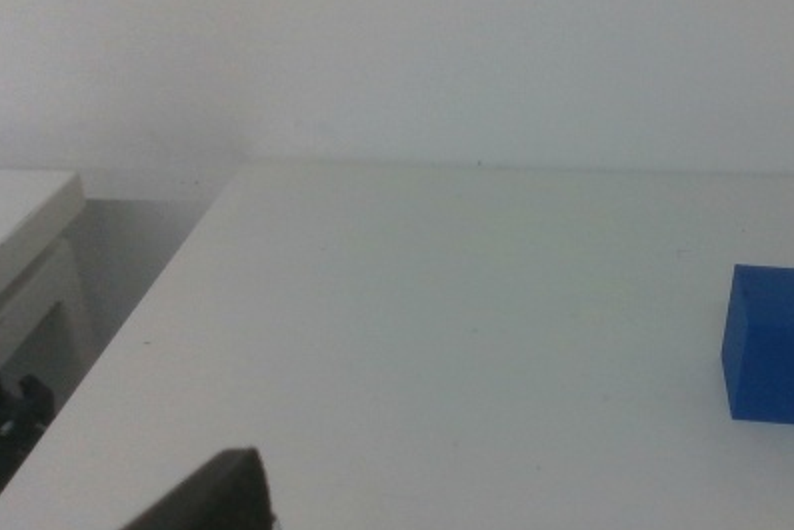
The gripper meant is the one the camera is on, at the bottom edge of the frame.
Question for the scene: gripper goes 200 mm ahead in its facing direction — is the dark stand pole still beyond it?
Answer:
Yes
Lateral shift needed to align the end effector with the dark stand pole? [millimetres] Answer in a sentence.
Answer:
Measured left/right from the fingertips, the dark stand pole sits 244 mm left.
